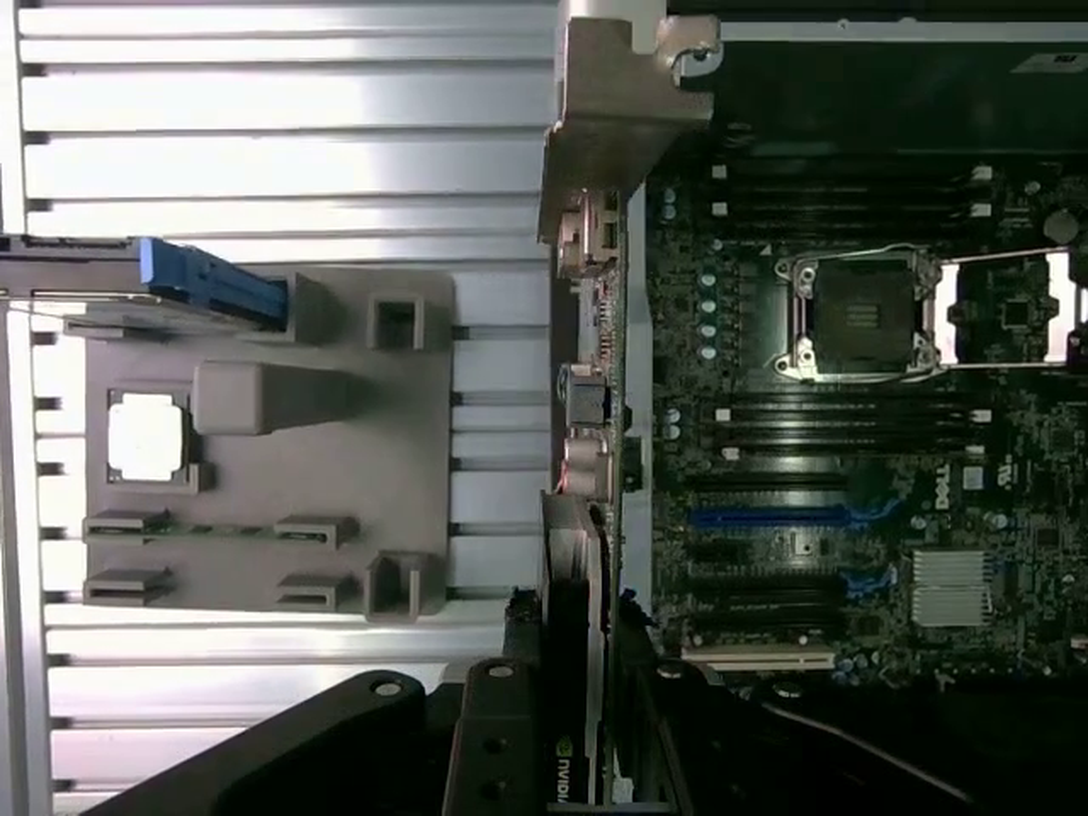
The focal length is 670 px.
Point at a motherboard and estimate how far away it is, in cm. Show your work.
Pixel: (871, 383)
Endpoints: (866, 160), (866, 682)
Apparent size = 682 - 160 = 522 px
Actual size ≈ 30.5 cm
Depth = focal length * actual size / apparent size = 670 * 30.5 / 522 = 39.1 cm
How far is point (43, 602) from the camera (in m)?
0.41
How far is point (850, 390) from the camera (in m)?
0.39
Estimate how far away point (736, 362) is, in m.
0.39
